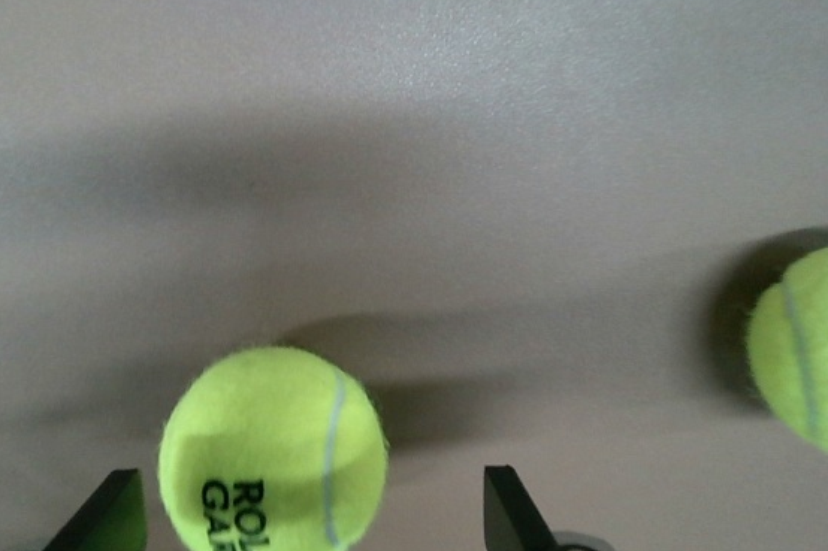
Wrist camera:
Q: Looking at the image, how far left or right of the fingertips is the tennis ball near column 271, row 468? A rough figure will do.
A: 0.01 m to the left
